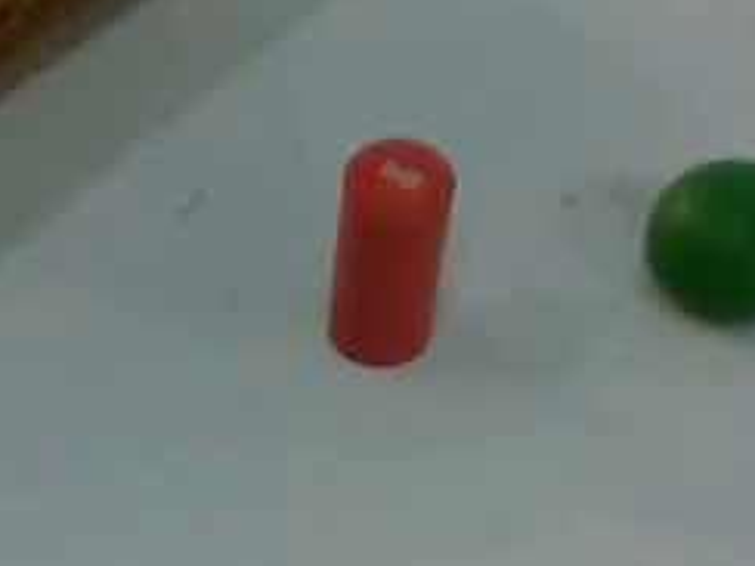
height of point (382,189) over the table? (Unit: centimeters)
6.0 cm
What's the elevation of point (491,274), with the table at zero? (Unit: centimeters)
0.0 cm
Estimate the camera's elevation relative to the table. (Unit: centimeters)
38.6 cm
